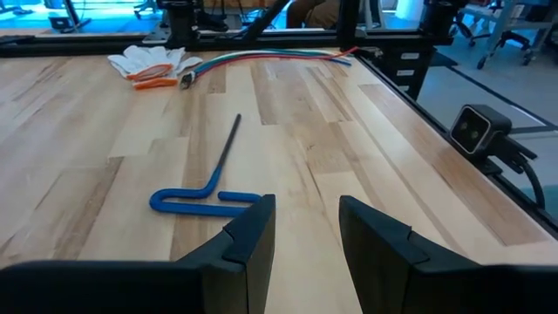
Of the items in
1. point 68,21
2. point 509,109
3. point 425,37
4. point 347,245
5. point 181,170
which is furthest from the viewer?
point 68,21

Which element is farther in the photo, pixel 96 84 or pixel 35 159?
pixel 96 84

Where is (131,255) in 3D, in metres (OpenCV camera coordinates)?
(-0.116, 0.074, 0.217)

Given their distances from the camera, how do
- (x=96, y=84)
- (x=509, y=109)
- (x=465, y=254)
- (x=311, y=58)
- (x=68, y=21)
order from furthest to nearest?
(x=68, y=21) > (x=509, y=109) > (x=311, y=58) > (x=96, y=84) > (x=465, y=254)

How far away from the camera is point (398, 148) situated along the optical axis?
33.6 cm

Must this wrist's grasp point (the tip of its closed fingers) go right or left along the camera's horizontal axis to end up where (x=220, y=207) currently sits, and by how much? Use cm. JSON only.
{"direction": "left", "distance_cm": 6.5}

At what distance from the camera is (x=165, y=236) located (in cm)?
23.1

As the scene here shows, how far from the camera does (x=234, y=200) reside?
0.26 m

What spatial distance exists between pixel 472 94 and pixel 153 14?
12.745ft

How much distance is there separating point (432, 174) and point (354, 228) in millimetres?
254

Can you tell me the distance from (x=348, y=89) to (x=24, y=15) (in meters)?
4.68

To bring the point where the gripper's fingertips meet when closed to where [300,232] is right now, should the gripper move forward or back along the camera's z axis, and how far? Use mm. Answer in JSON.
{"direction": "forward", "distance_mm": 128}

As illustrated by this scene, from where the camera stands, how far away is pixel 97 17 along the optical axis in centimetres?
366.0

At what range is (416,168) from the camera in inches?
12.11

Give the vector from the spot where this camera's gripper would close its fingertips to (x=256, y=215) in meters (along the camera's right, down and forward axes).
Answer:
(-0.018, -0.002, -0.024)

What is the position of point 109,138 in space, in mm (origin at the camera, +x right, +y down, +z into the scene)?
(-211, -26, 343)

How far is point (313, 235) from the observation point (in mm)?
235

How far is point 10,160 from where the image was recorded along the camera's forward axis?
30.5cm

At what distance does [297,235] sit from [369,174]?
0.11 metres

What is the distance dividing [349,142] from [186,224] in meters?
0.21

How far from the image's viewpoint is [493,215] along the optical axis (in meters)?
0.26

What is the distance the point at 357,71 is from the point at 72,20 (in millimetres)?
4181

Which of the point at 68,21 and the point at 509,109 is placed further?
the point at 68,21

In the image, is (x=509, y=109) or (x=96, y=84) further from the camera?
(x=509, y=109)

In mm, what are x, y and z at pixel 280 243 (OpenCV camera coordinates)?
(-1, 68, 229)

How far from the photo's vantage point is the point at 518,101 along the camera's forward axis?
2.12 meters

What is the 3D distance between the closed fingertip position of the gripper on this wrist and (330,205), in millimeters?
159
